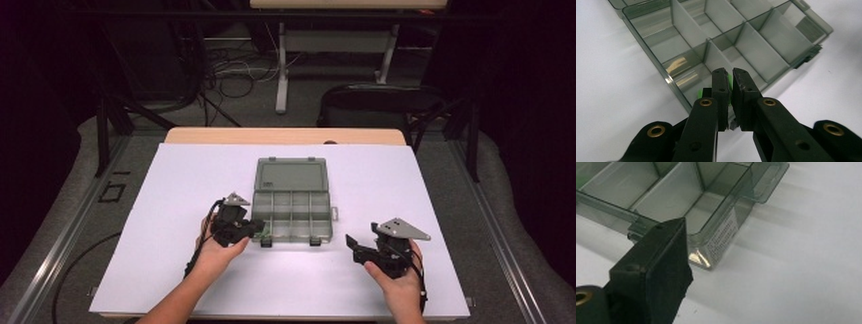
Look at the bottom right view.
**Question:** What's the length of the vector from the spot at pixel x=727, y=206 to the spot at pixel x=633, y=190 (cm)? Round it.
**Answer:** 10

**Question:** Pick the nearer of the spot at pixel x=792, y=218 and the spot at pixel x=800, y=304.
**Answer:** spot at pixel x=800, y=304

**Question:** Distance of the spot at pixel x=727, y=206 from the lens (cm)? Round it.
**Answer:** 17

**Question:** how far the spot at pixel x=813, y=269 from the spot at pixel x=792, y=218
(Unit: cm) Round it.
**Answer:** 5

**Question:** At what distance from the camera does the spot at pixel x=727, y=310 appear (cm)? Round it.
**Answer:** 18

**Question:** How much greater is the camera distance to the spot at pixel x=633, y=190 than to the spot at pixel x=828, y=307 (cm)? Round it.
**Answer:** 8

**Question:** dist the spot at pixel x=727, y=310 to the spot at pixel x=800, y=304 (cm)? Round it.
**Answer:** 4

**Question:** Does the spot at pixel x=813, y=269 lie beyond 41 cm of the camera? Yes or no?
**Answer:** no

